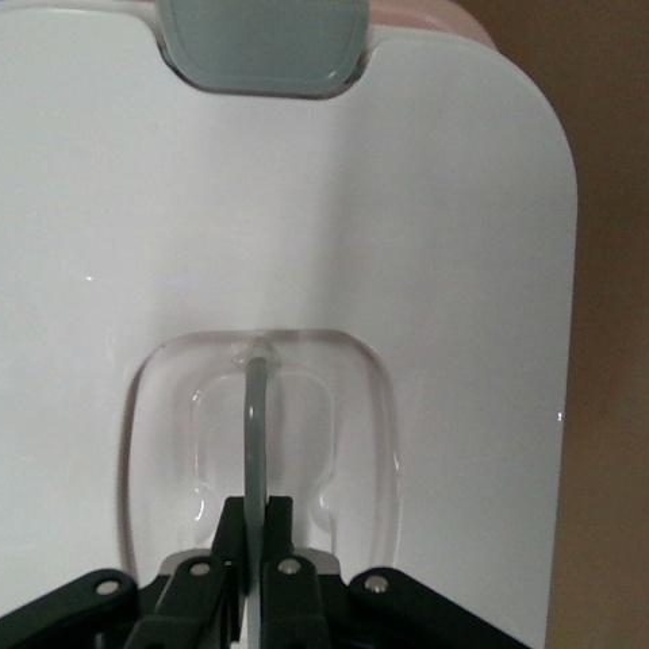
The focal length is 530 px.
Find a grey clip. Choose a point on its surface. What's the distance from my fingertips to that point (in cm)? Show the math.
Where the fingertips would meet: at (256, 528), depth ≈ 16.4 cm
Grey clip: at (262, 47), depth ≈ 18.2 cm
Forward = object depth - fingertip depth = 18.2 - 16.4 = 1.8 cm
Right of the fingertips ≈ 0.1 cm
Down from the fingertips ≈ -16.1 cm
Straight-line distance = sqrt(forward^2 + right^2 + down^2) = sqrt(1.8^2 + 0.1^2 + (-16.1)^2) = 16.2 cm
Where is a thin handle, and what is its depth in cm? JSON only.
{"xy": [256, 433], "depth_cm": 16.5}
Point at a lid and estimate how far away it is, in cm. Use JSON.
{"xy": [29, 271], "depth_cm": 17.9}
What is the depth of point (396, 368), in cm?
20.0
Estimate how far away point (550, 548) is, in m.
0.22
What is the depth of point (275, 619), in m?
0.09
